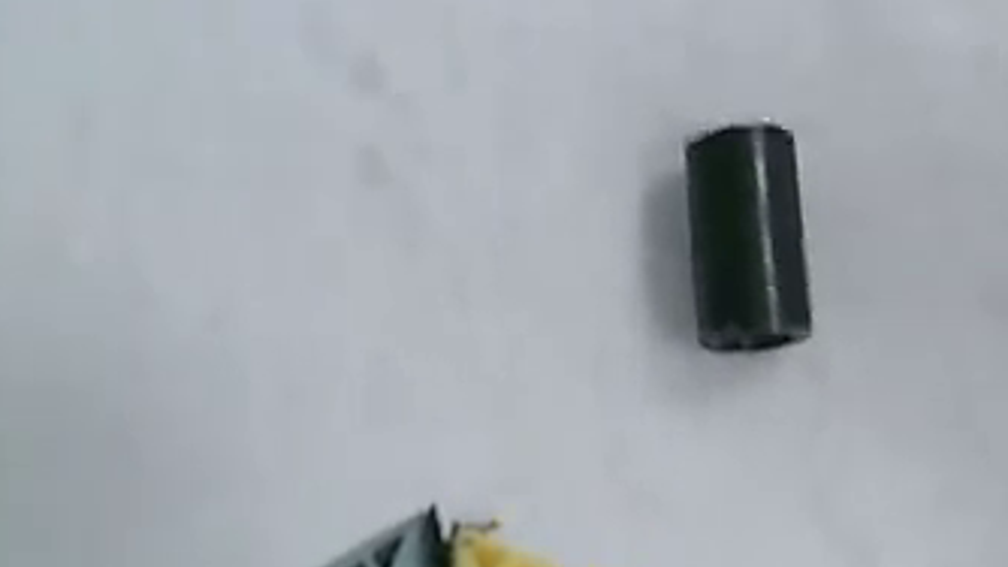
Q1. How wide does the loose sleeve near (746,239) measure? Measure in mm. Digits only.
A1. 19

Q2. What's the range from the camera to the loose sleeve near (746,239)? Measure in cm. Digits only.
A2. 21.8

